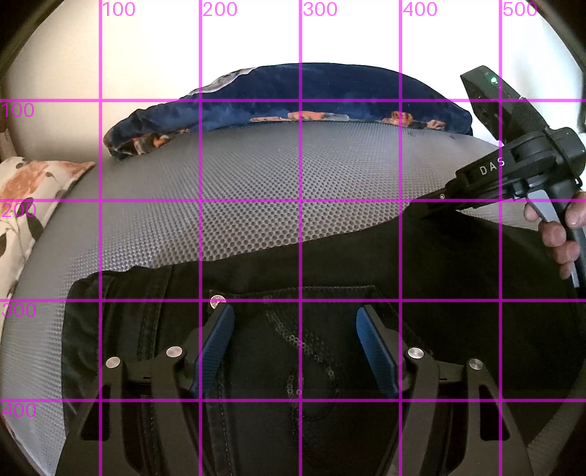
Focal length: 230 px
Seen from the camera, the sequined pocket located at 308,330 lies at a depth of 114 millimetres.
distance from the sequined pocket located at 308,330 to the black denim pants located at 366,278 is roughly 51 millimetres
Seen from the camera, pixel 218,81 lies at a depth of 313 millimetres.
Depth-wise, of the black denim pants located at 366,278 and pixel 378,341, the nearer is pixel 378,341.
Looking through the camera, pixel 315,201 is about 222 millimetres away.
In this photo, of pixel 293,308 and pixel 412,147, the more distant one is pixel 412,147.
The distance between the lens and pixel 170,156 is 317 millimetres.
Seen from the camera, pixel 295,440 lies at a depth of 78 millimetres.
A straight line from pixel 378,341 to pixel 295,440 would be 62 millimetres long.
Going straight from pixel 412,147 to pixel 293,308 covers 347 millimetres.
